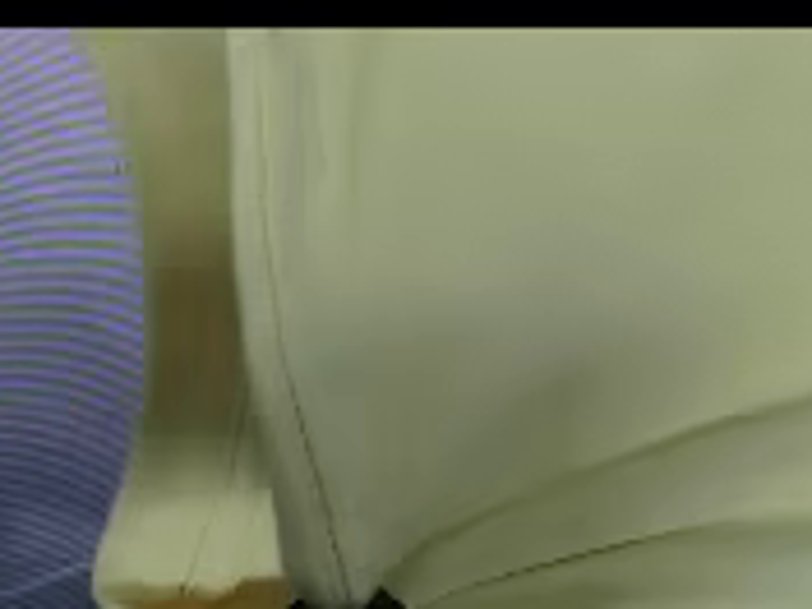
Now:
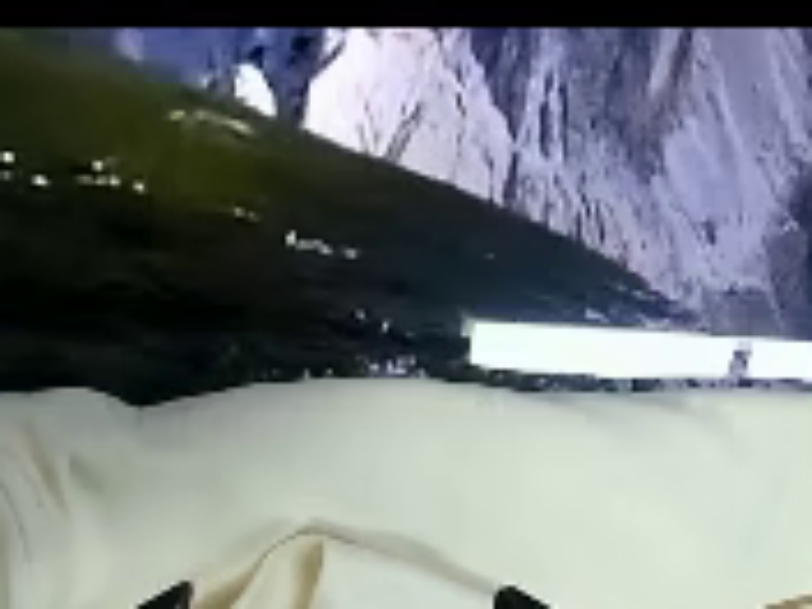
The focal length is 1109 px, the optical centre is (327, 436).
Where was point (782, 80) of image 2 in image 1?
out of view
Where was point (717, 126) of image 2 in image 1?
out of view
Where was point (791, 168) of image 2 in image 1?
out of view
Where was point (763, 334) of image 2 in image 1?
out of view
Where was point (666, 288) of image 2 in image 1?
out of view
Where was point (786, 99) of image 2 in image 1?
out of view
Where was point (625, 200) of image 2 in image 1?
out of view
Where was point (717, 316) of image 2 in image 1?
out of view
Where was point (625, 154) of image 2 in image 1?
out of view
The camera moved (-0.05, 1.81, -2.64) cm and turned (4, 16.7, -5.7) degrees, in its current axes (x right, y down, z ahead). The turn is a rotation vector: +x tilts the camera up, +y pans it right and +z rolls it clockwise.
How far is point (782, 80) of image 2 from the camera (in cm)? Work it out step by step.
Same point in image 1: out of view, so can't triangulate
Estimated depth ≈ 37.4 cm
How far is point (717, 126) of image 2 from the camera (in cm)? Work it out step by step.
Same point in image 1: out of view, so can't triangulate
Estimated depth ≈ 36.8 cm
